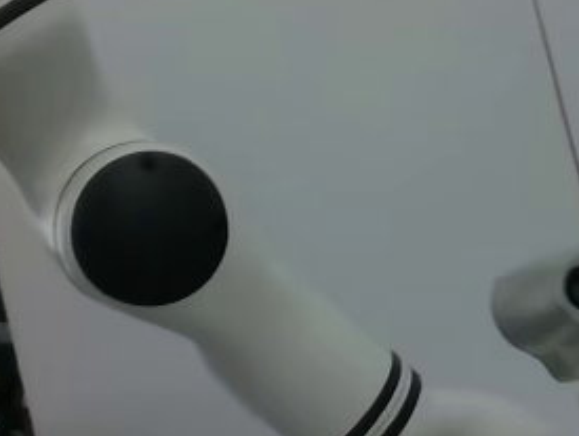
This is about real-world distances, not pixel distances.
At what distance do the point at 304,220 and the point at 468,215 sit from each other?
112 millimetres

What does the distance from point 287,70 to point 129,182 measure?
1.174ft

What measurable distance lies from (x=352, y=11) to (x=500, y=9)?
10.1cm

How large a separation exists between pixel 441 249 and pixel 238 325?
1.148 ft

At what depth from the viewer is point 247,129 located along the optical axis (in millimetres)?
865

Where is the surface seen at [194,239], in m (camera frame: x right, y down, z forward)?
(-0.038, 0.008, 0.523)

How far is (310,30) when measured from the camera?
0.86m

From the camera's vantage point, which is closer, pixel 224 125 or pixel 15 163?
pixel 15 163

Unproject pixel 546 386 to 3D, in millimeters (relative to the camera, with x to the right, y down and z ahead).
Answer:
(175, 115, 871)

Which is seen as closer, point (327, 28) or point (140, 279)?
point (140, 279)

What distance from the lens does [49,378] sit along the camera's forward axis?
0.90 m

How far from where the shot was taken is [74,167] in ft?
1.77

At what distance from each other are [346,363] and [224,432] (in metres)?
0.35

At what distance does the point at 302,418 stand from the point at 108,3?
405 millimetres

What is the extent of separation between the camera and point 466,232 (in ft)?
2.84

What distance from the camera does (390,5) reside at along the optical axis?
85.7 centimetres

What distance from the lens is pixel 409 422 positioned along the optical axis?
1.846ft

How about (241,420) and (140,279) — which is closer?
(140,279)

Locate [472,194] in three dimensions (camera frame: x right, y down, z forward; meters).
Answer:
(0.124, -0.015, 0.863)

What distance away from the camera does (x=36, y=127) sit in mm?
536

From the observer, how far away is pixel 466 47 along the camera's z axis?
2.812 ft
